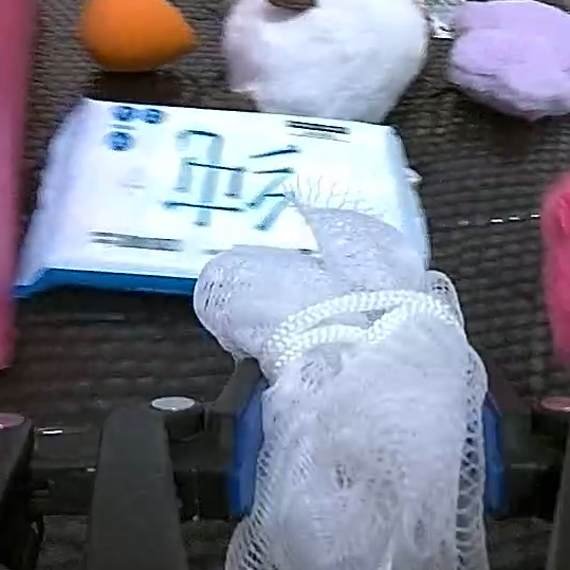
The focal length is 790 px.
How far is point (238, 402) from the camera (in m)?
0.116
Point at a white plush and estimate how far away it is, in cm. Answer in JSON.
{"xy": [325, 41], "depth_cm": 29.4}
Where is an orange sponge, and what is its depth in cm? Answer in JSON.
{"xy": [134, 28], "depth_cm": 32.8}
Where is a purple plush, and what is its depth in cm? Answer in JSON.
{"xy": [536, 57], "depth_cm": 35.3}
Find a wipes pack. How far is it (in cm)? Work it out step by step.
Position in the image: (224, 195)
Edge pixels: (37, 198), (415, 193)
Size in the image = sqrt((415 - 37)^2 + (198 - 193)^2) = 378 px
Real size: about 12.7 cm
Distance from the camera = focal length * real size / size in the image = 790 * 12.7 / 378 = 26.5 cm
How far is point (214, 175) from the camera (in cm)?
25.3
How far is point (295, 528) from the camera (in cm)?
10.4
